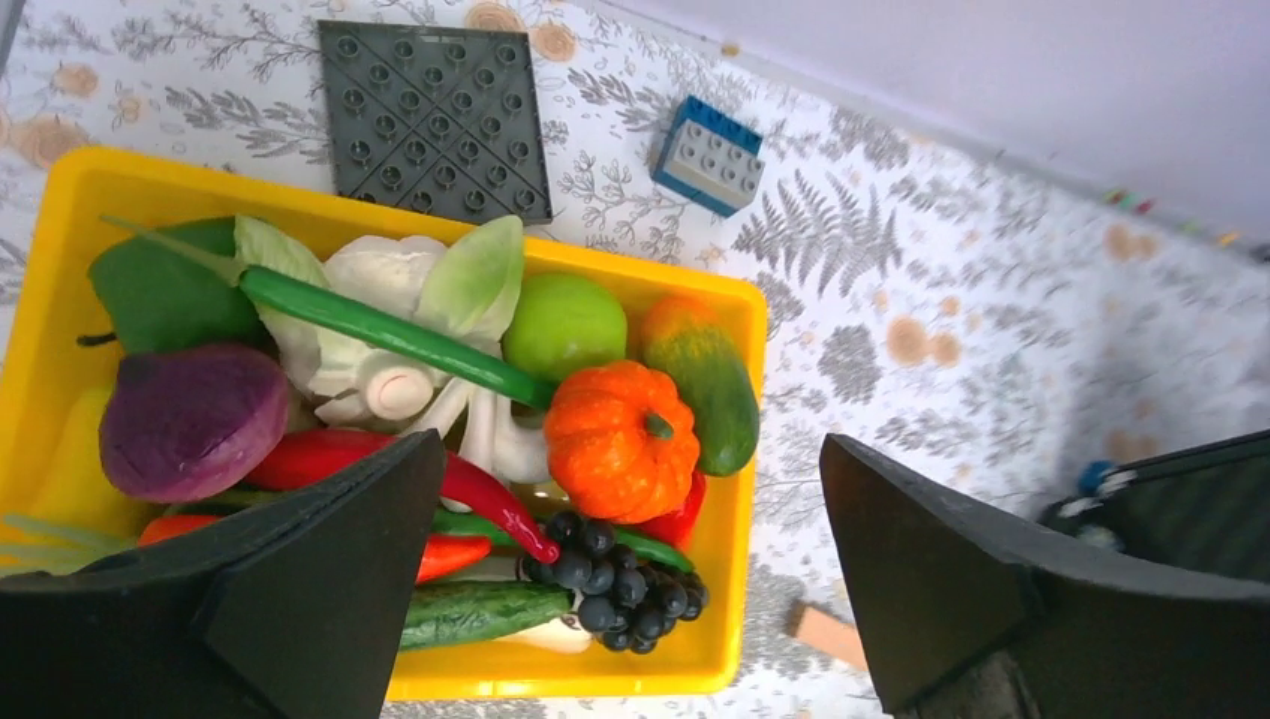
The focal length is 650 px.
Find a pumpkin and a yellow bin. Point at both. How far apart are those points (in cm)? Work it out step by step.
Pumpkin: at (620, 441), depth: about 29.2 cm
Yellow bin: at (193, 187), depth: about 30.5 cm
Difference in the image plane: about 23.7 cm
Depth difference = 30.5 - 29.2 = 1.3 cm
Total distance = sqrt(difference in the image plane^2 + depth difference^2) = sqrt(23.7^2 + 1.3^2) = 23.7 cm
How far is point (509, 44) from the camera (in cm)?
42.0
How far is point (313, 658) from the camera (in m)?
0.091
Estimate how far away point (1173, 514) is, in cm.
52.2
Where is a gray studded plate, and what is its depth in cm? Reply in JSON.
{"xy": [432, 120], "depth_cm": 39.6}
